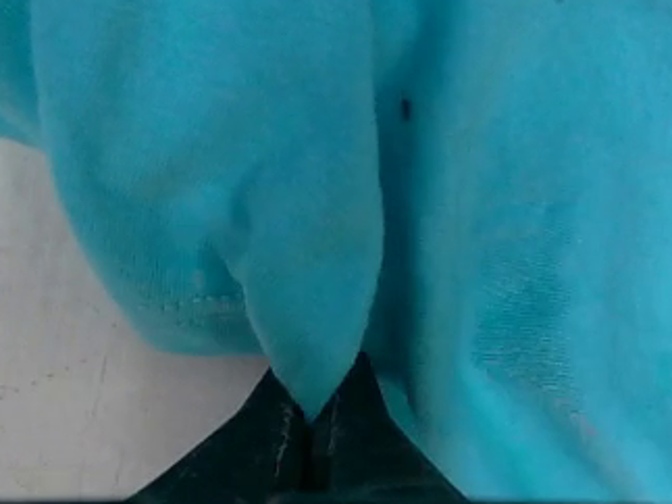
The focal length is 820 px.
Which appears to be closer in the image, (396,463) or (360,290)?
(396,463)

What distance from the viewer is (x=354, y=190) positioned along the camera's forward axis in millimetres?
126

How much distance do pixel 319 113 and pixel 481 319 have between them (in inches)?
1.95

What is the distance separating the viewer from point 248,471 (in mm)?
88

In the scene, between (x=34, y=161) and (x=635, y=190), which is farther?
(x=635, y=190)

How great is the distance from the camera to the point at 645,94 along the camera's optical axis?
143 mm

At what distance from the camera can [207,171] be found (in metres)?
0.123

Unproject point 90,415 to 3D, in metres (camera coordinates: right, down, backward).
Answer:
(-0.043, 0.029, -0.143)

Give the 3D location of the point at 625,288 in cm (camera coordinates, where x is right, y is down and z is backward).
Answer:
(5.6, 0.7, -15.7)

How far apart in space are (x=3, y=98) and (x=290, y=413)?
0.058 meters

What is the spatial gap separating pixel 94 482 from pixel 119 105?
0.073m

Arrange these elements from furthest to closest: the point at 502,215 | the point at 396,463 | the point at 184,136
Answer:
the point at 502,215 > the point at 184,136 > the point at 396,463

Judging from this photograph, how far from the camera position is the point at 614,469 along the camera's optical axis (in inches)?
6.59

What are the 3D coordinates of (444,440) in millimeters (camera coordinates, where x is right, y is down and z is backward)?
(20, 35, -150)

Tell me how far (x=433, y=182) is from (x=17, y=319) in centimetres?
7.0

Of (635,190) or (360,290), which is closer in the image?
(360,290)

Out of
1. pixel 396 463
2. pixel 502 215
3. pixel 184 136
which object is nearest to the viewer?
pixel 396 463

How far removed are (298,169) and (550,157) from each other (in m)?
0.047

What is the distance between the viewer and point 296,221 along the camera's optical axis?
0.125 m

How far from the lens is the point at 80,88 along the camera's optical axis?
11.3cm

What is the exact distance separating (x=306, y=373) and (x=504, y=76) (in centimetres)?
5.7

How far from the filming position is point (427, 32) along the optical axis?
127mm

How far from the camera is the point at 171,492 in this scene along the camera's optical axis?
82 millimetres
